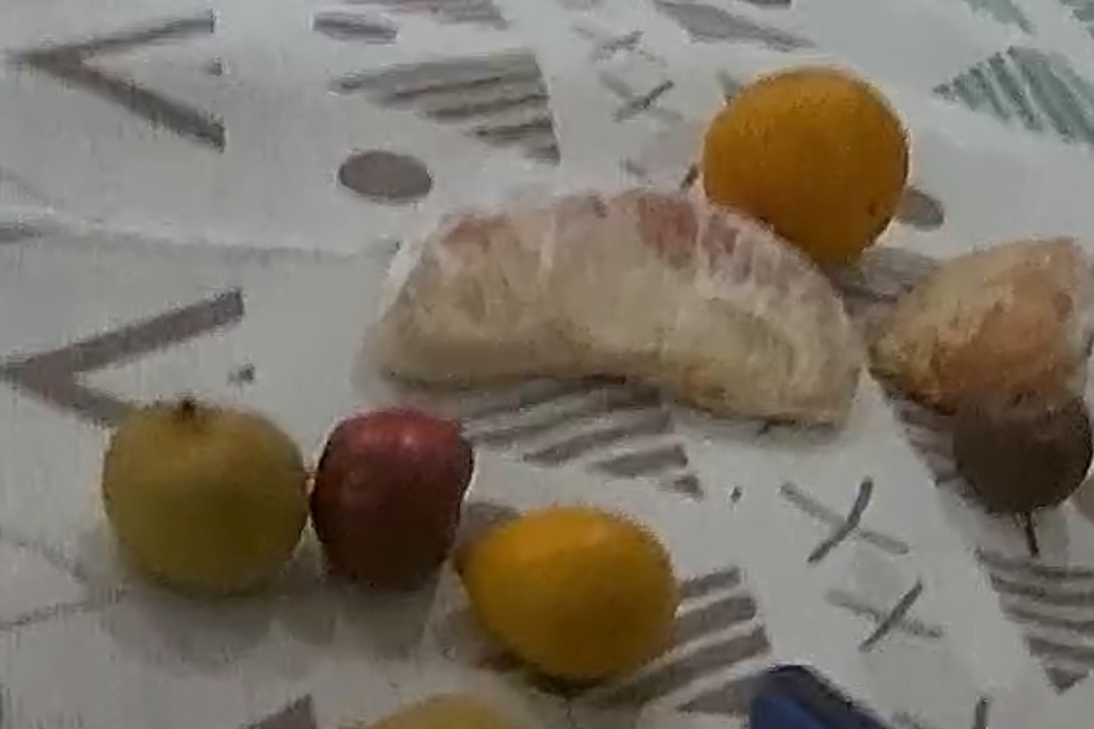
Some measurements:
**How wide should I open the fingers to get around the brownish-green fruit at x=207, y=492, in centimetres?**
about 2.8cm

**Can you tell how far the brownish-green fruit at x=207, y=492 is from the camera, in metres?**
about 0.189m

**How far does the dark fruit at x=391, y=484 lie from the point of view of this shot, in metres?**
about 0.197m

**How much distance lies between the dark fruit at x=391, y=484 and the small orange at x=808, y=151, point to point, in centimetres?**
about 12.4cm

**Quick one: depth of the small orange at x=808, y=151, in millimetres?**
about 270mm

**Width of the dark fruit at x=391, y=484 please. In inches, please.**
about 0.8in

